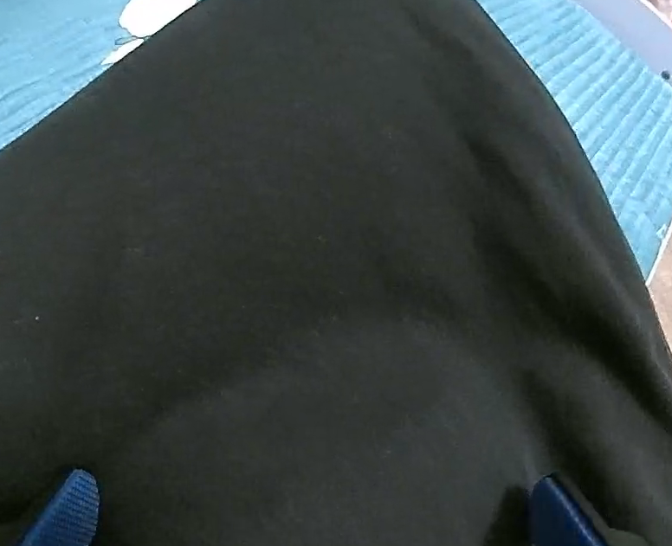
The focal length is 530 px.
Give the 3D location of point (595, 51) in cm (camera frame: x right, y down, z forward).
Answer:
(34.1, -30.0, 60.2)

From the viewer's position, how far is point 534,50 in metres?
0.55

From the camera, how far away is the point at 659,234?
0.47 m

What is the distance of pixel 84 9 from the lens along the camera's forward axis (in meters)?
0.42

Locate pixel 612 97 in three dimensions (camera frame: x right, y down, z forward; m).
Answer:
(0.332, -0.218, 0.556)

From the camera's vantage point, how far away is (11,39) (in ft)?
1.25

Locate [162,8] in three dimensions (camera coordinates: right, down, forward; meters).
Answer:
(-0.159, -0.253, 0.439)

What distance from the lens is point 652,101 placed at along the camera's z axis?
586mm

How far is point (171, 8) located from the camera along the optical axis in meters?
0.44

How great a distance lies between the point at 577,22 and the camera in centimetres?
63.1

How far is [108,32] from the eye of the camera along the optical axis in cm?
40.8

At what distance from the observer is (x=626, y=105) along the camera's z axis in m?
0.56
